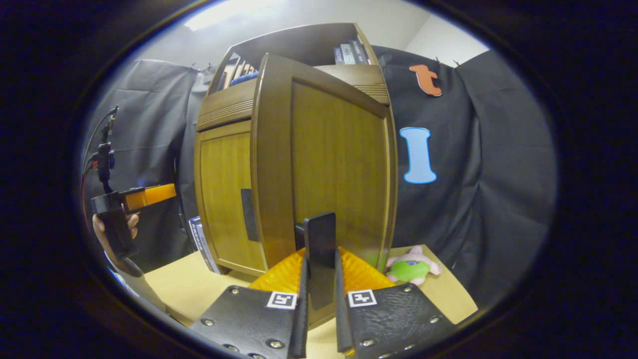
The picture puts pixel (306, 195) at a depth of 17cm.
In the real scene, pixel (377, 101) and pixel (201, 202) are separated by 49cm, point to point.
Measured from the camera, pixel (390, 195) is 31cm away.
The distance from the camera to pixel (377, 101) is 26cm.
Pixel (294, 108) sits 16cm from the camera.
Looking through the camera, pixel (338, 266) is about 11cm away.
